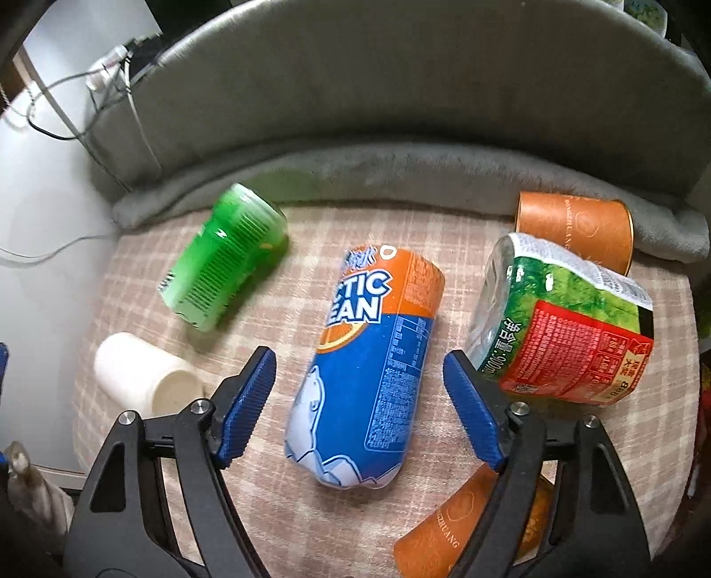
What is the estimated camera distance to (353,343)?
4.92 inches

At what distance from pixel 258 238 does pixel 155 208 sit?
0.242m

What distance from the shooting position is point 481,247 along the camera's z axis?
198mm

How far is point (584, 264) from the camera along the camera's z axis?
0.098 m

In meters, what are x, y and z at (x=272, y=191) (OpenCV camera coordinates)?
(-0.084, -0.088, 0.253)

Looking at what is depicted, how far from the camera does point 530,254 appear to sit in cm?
10.1

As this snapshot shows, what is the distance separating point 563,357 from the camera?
88mm

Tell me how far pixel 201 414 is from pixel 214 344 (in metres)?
0.169

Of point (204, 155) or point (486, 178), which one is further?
point (204, 155)

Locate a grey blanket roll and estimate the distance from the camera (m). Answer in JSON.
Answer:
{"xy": [400, 168], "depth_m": 0.201}

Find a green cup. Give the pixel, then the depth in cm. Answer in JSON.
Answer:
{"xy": [226, 257], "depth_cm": 19.2}

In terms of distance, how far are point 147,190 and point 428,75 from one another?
1.352 ft

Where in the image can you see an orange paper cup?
(449,528)

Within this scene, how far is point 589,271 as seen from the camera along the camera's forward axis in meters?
0.095

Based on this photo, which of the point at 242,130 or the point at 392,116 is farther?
the point at 242,130

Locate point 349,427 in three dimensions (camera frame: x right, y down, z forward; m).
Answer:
(-0.003, 0.063, 0.105)

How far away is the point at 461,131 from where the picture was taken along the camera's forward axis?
19.0 centimetres

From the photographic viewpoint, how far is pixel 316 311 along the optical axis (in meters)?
0.206

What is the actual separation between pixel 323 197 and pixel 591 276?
0.220 meters

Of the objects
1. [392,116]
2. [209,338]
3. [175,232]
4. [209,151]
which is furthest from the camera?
[175,232]
